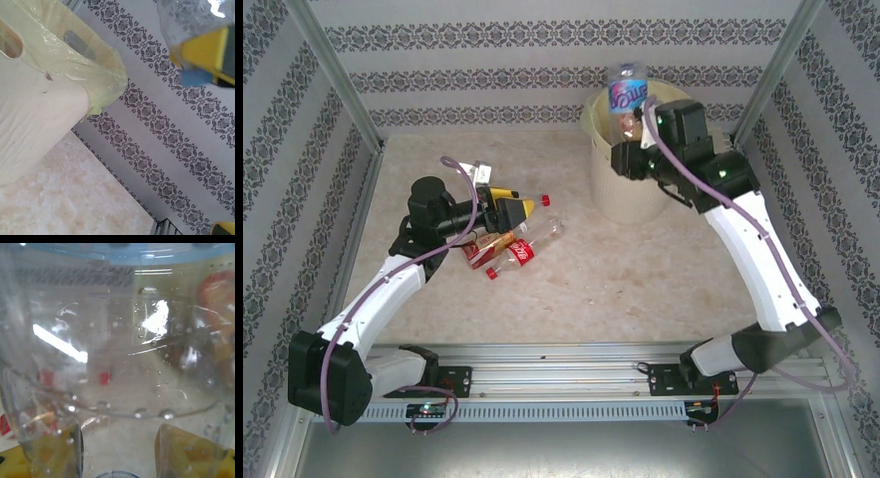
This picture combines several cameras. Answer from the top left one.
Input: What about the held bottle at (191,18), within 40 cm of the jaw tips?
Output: Yes
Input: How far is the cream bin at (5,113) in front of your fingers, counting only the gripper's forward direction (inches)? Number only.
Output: 9.3
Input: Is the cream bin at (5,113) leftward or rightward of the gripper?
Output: left
